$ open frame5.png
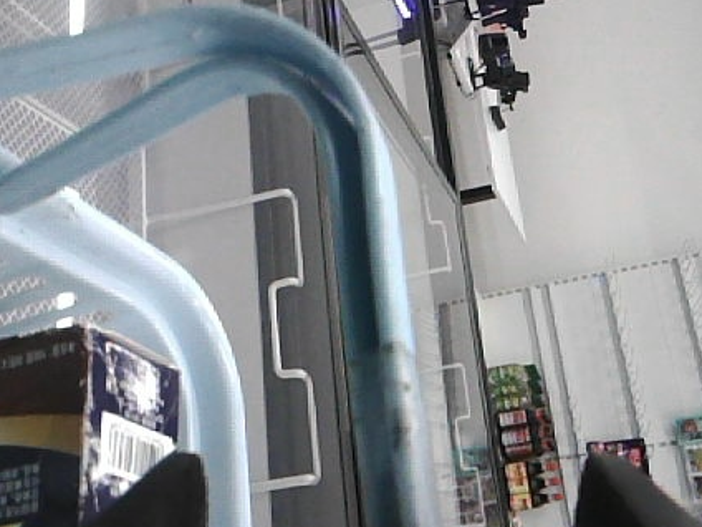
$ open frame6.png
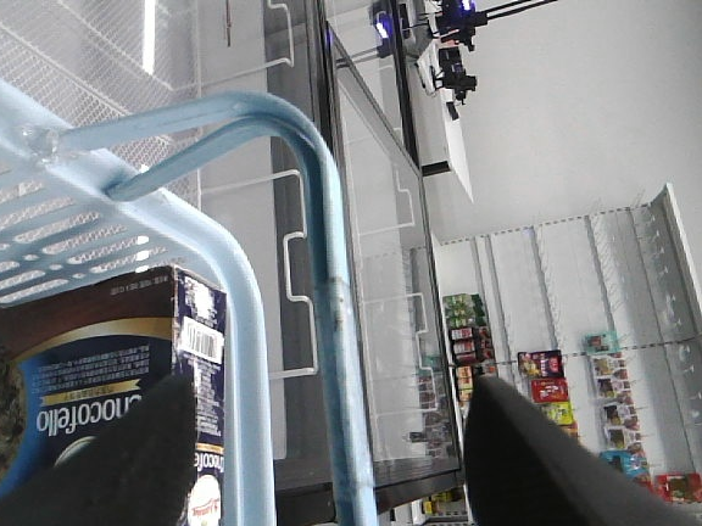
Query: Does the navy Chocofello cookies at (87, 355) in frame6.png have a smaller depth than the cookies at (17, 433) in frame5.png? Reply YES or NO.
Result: NO
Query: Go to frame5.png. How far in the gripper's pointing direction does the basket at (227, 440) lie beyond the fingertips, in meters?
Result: 0.142 metres
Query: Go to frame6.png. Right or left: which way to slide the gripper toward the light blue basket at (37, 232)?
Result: left
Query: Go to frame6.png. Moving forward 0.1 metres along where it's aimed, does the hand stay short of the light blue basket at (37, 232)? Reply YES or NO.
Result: YES
